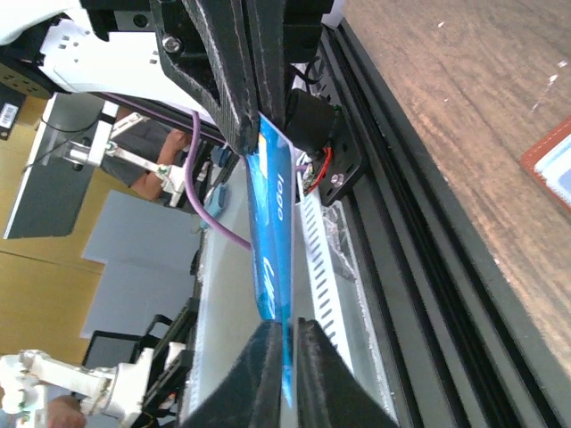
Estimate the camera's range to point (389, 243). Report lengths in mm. Roughly 276 mm
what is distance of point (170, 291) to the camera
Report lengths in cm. Roughly 326 cm
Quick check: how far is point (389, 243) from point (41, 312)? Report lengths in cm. Roughly 346 cm
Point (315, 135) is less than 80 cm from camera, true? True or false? True
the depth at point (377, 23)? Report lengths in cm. Roughly 42 cm
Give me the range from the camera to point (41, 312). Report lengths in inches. Roughly 114 in
